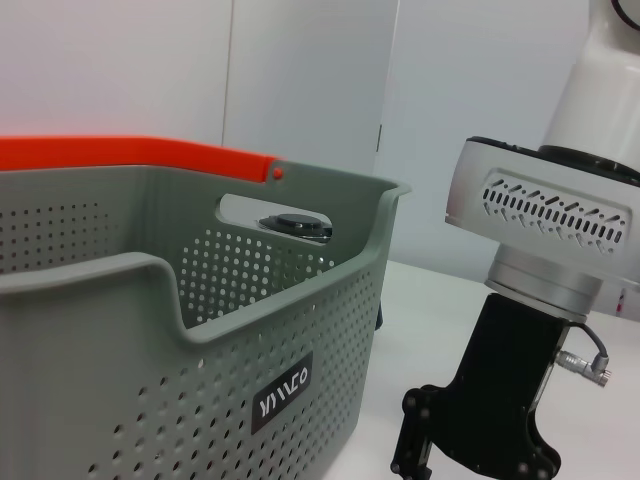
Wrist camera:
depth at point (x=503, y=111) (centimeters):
90.2
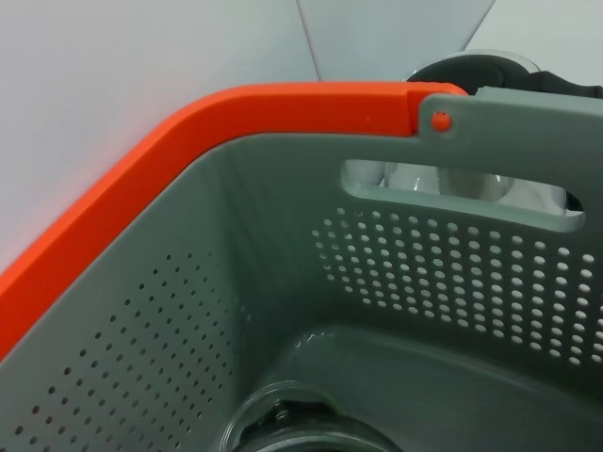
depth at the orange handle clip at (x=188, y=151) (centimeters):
28.5
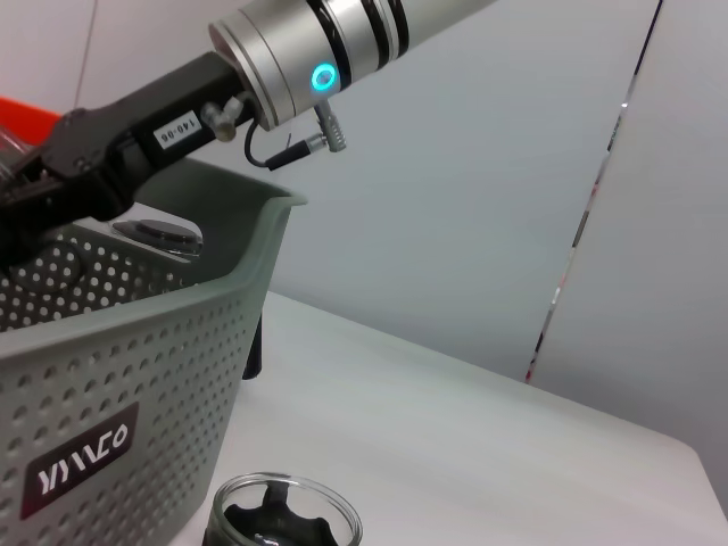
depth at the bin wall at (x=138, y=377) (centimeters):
26.0
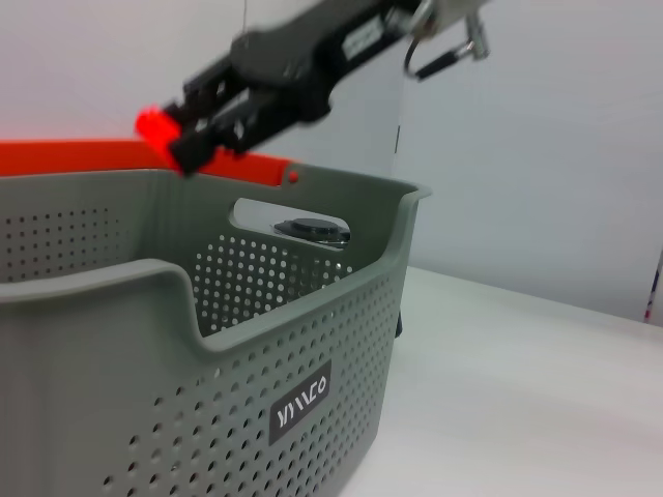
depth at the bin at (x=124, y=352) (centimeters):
19.7
